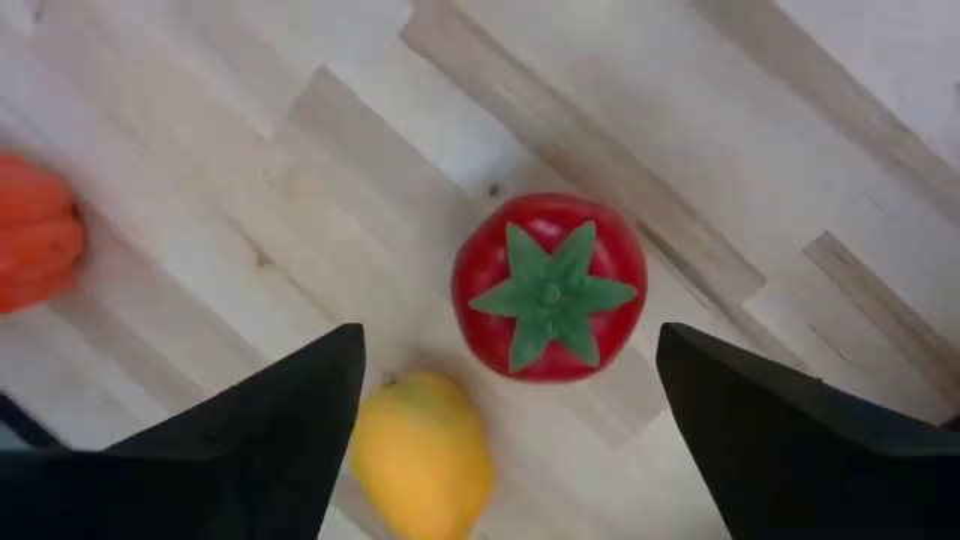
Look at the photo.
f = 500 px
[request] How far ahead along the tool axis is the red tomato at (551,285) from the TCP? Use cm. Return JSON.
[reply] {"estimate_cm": 4.8}
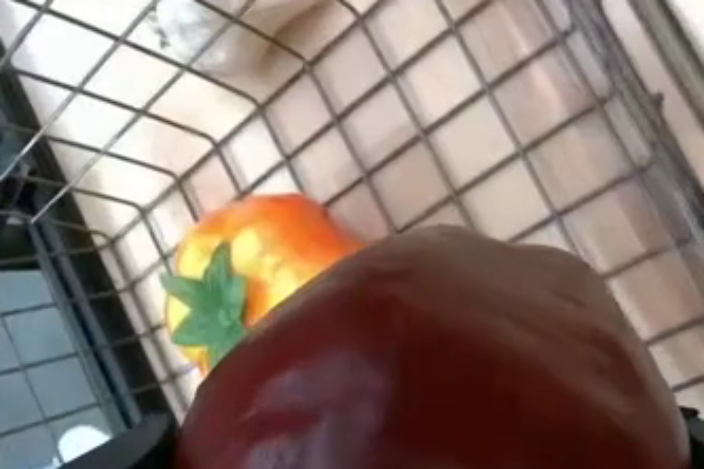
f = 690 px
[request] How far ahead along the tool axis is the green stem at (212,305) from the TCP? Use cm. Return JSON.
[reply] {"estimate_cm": 12.3}
